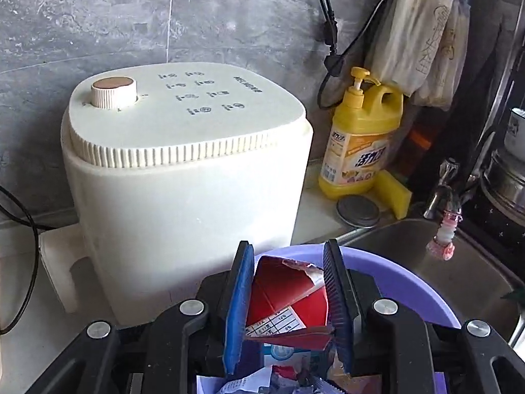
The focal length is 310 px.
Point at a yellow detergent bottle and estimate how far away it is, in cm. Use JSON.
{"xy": [366, 117], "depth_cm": 49.1}
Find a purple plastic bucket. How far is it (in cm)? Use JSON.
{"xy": [397, 284], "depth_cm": 23.0}
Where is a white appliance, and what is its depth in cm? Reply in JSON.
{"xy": [186, 160], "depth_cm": 17.4}
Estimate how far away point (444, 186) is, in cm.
52.1
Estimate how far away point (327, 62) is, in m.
0.448
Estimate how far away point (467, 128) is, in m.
0.565
